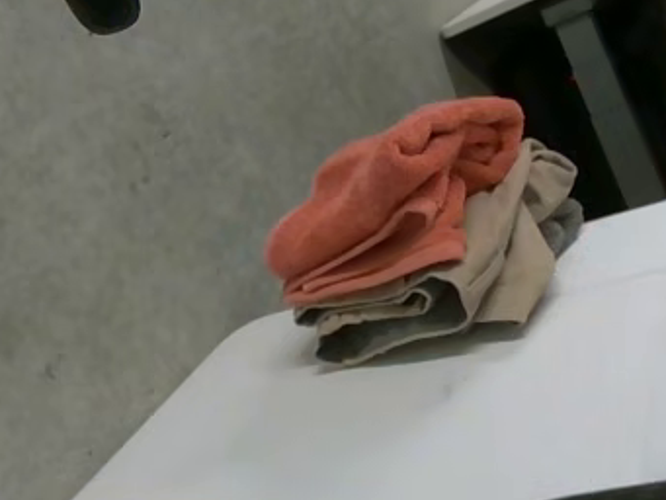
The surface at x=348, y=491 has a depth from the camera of 51.4 cm.
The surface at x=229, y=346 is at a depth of 90.9 cm.
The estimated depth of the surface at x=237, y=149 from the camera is 105.1 cm.
